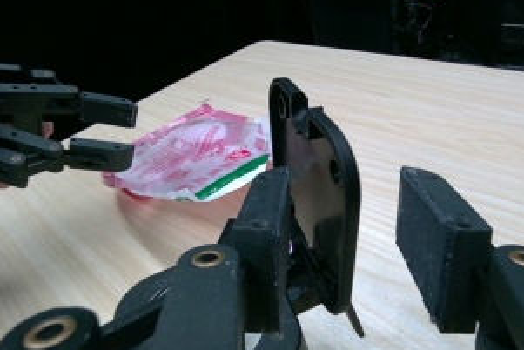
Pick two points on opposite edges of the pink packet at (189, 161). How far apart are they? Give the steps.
Real span ≈ 12.3 cm
Edges: (134, 192), (261, 123)
Apparent span = √((261 − 134)² + (192 − 123)²) = 145 px
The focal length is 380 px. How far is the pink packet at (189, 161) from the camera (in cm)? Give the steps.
Distance = focal length × real span / apparent span = 380 × 12.3 / 145 = 32.2 cm
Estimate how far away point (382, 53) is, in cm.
157.7
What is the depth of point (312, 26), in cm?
159.6
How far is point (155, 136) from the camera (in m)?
0.399
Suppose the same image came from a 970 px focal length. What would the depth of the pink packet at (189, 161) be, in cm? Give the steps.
Distance = focal length × real span / apparent span = 970 × 12.3 / 145 = 82.3 cm
